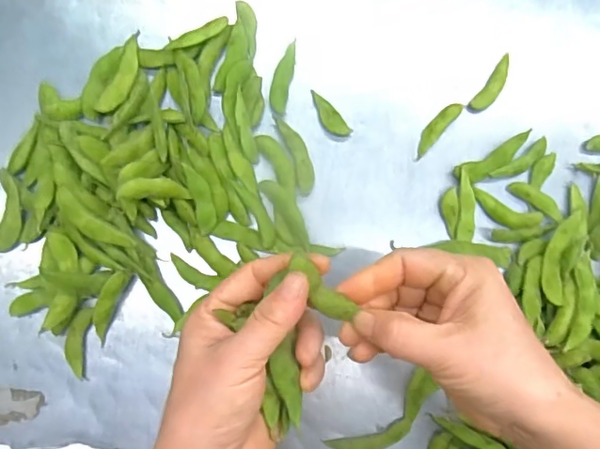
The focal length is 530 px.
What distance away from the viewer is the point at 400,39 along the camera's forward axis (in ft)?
1.413

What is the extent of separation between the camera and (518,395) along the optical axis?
0.237m

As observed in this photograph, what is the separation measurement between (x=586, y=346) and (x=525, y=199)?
0.119 m

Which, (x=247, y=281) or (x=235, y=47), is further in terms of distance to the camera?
(x=235, y=47)

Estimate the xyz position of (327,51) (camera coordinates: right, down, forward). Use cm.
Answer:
(2.2, -13.8, 42.7)

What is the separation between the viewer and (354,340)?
0.274 metres

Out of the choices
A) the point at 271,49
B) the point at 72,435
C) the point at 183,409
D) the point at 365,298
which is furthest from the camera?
the point at 271,49

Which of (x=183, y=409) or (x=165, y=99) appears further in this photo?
(x=165, y=99)

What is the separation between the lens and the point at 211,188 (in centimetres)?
39.1

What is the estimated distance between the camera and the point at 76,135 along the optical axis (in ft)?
1.239

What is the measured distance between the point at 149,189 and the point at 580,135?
34.0 cm

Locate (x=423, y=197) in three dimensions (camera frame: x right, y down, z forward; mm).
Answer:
(98, -21, 417)

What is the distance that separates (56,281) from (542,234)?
0.367 metres

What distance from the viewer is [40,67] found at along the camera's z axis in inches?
16.59

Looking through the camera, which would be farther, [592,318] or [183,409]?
[592,318]

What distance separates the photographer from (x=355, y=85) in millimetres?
426

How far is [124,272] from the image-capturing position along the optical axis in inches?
15.15

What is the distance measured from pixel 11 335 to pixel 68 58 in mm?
215

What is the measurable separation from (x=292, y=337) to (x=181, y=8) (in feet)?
0.942

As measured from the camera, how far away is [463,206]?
413mm

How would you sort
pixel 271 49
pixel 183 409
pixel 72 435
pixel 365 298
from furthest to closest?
pixel 271 49 → pixel 72 435 → pixel 365 298 → pixel 183 409

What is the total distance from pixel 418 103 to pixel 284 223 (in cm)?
14.6

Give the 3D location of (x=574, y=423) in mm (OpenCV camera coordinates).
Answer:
(126, 91, 234)
